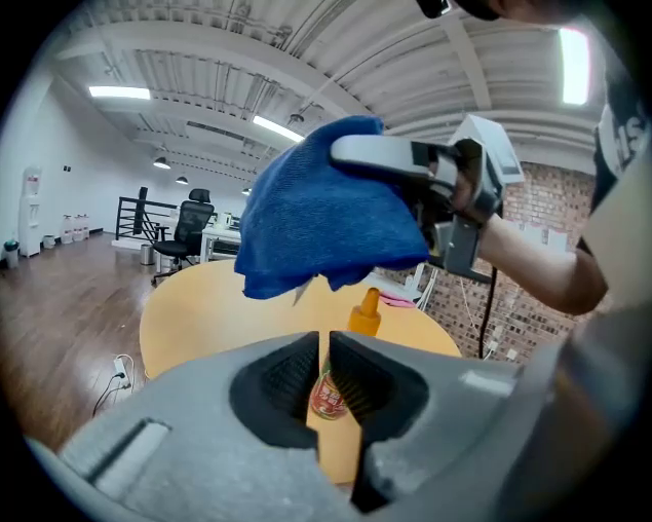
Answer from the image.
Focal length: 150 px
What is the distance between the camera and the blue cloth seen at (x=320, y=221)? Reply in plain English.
In this image, the depth of the blue cloth seen at (x=320, y=221) is roughly 11.7 centimetres.
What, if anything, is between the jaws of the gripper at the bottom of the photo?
A bottle with an orange nozzle top is seen between the black jaws, though it isn't clear whether they are touching it.
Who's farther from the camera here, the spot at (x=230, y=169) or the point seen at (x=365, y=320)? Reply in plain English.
Of the spot at (x=230, y=169) and the point seen at (x=365, y=320), the one farther from the camera is the spot at (x=230, y=169).
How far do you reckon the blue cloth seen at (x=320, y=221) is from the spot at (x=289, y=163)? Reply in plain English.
The distance of the blue cloth seen at (x=320, y=221) from the spot at (x=289, y=163) is about 6.0 centimetres.
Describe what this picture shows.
In a large room with a curved white ceiling, a gripper points at a bottle by a round, light wood-coloured table while a blue cloth is held above it by a second gripping device beside a person's arm.
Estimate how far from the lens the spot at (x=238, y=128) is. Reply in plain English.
The spot at (x=238, y=128) is at a depth of 223.3 centimetres.
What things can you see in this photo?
There is a blue cloth, a bottle with an orange top, a round table, a black office chair, a water dispenser, a brick wall and a person's arm.
